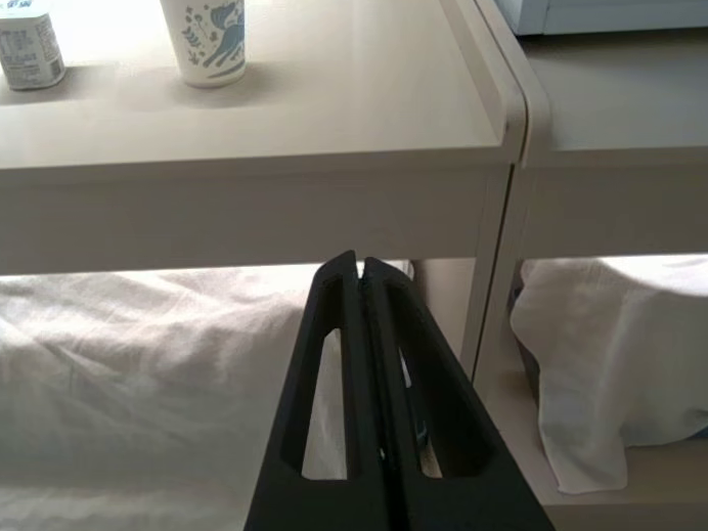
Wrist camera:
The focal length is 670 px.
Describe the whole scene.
A black gripper points toward two pale pieces of furniture standing side by side. A patterned cup and a small white container with printed text stand on the left one, and part of a pale object is visible on the right one. Whitish fabric can be seen in the open spaces below both tops.

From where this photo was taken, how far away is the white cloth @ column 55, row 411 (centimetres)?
Roughly 76.7 cm.

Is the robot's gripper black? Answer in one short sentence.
Yes, the gripper is black.

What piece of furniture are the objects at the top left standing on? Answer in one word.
Table

